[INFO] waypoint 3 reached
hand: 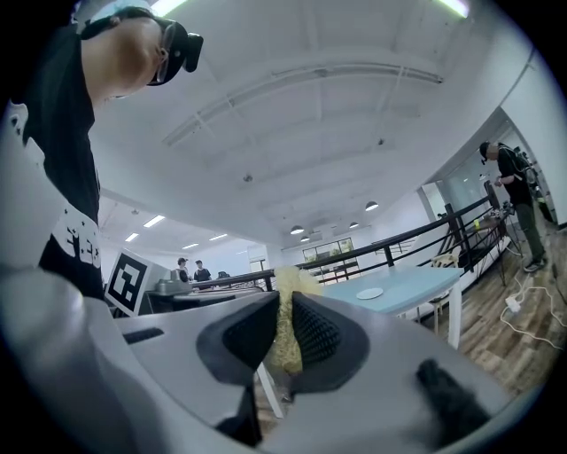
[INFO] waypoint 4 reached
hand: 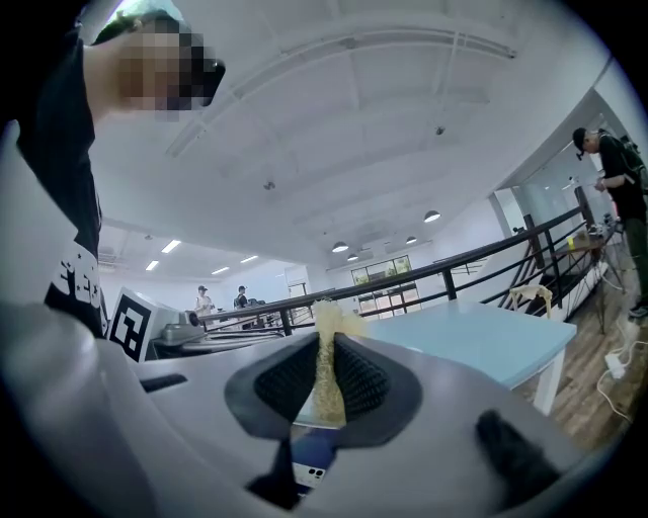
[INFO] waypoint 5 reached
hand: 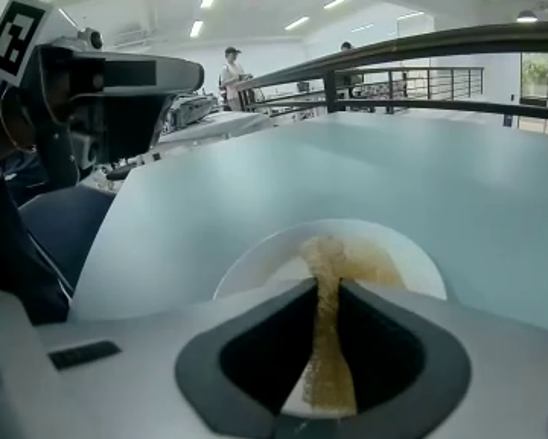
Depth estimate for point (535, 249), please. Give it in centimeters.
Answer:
12 cm
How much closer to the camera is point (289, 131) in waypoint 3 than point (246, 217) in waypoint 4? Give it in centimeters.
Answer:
66 cm
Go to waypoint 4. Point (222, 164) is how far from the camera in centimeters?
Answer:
229 cm
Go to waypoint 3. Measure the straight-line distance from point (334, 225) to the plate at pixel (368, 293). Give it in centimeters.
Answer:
640 cm
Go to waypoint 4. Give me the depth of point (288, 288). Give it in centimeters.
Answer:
562 cm
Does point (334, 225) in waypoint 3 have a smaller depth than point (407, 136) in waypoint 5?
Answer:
no
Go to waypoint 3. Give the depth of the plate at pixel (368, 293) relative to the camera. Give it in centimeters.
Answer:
66 cm
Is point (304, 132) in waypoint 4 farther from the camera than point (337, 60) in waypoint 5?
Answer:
yes
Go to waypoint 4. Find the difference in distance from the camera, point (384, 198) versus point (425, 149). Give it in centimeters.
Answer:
189 cm
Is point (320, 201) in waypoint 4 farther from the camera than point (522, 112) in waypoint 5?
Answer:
yes
